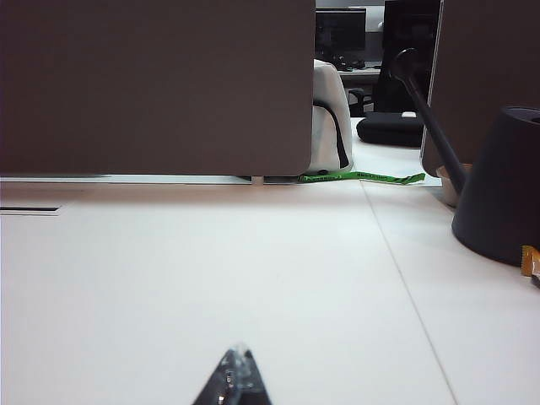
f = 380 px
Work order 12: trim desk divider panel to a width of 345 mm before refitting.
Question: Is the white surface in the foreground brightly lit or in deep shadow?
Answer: It is brightly lit, looking almost evenly white.

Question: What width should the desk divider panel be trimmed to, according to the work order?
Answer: The work order says to trim it to a width of 345 mm.

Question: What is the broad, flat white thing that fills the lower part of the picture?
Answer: A tabletop

Question: Give me the depth of point [357, 317]. Answer in cm.
Answer: 38.3 cm

Question: Distance from the green strip at [364, 176] to point [362, 27], in cm?
Answer: 351.4 cm

Question: Can you tell me which is farther away, the green strip at [364, 176] or point [402, 138]?
Answer: point [402, 138]

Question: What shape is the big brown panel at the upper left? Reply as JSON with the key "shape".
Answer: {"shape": "rectangle with rounded corners"}

